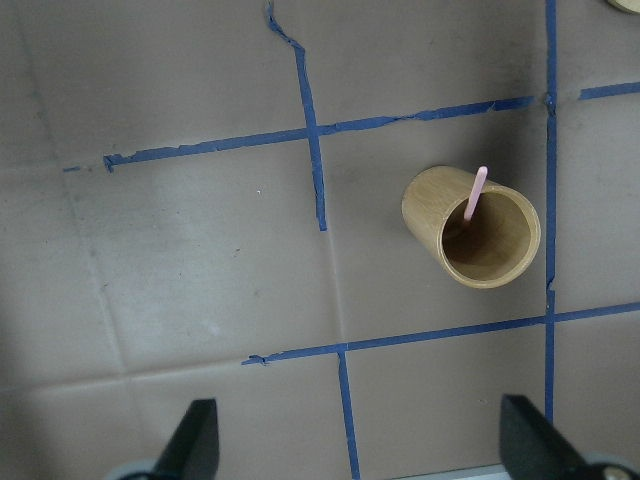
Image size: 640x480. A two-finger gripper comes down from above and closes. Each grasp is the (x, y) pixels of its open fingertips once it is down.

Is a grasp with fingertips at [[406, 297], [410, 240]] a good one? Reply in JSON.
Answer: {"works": false, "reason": "slips"}

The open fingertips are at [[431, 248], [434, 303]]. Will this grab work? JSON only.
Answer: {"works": false, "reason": "finger_hits_object"}

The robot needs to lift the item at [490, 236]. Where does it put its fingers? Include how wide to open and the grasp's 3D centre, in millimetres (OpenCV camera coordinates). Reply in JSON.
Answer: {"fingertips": [[439, 268], [510, 184]], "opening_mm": 90, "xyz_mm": [124, -8, 386]}

